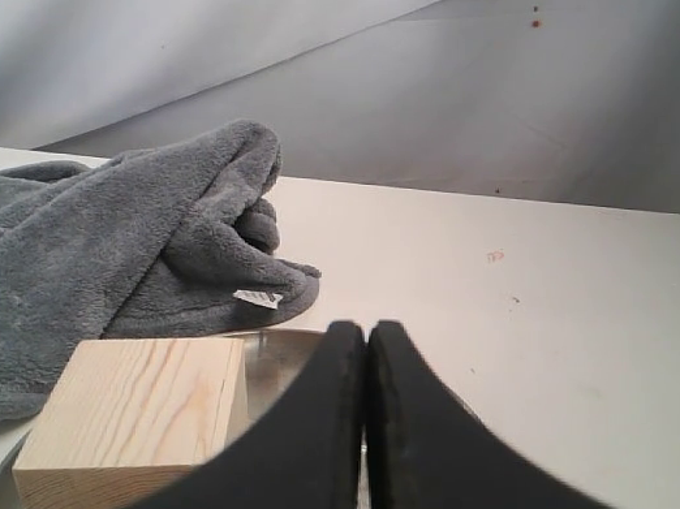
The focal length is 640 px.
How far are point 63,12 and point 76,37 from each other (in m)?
0.037

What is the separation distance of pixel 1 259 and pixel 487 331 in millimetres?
332

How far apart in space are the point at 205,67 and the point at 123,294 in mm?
601

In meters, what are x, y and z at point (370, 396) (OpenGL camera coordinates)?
(0.005, -0.022, -0.101)

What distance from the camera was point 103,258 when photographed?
432 millimetres

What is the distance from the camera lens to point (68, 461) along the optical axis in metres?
0.260

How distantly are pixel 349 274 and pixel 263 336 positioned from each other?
126 millimetres

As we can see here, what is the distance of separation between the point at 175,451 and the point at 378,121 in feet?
2.544

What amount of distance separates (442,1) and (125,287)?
637 mm

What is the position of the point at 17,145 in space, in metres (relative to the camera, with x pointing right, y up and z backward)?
(-0.520, 0.178, -1.053)

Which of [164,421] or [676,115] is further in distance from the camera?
[676,115]

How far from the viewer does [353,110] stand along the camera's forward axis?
970 mm

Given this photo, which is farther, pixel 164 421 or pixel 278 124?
pixel 278 124

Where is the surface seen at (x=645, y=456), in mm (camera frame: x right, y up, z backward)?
(179, -118, -382)

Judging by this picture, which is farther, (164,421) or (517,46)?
(517,46)

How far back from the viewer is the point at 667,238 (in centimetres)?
61.6

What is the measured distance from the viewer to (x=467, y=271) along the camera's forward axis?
55.4 centimetres

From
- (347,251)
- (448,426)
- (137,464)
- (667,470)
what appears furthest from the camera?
(347,251)

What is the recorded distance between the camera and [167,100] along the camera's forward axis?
3.254 ft

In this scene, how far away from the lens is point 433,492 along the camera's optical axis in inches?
2.47

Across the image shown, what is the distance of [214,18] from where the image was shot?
0.921m

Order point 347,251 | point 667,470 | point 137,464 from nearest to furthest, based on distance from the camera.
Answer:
point 137,464 → point 667,470 → point 347,251

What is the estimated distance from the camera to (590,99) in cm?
91.7
